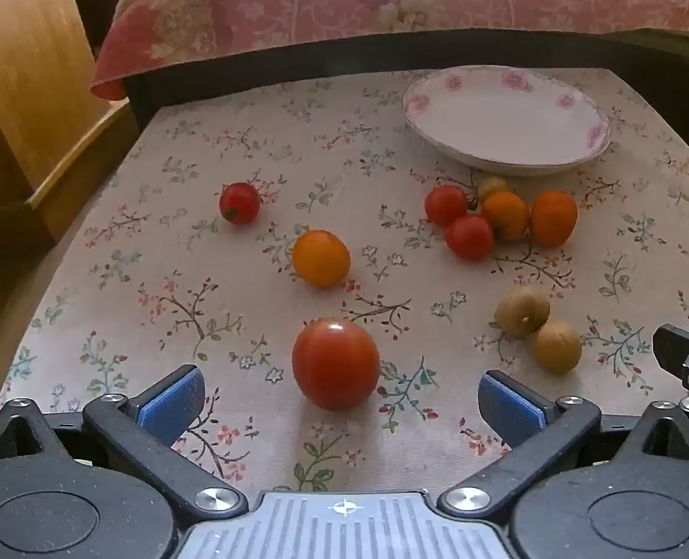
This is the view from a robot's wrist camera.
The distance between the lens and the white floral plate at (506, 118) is 352 millimetres.
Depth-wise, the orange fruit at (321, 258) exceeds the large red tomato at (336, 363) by 60 millimetres.
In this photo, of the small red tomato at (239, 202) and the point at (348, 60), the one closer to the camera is the small red tomato at (239, 202).
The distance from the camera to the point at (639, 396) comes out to 181 millimetres.
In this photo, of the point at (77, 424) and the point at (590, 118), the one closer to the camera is the point at (77, 424).
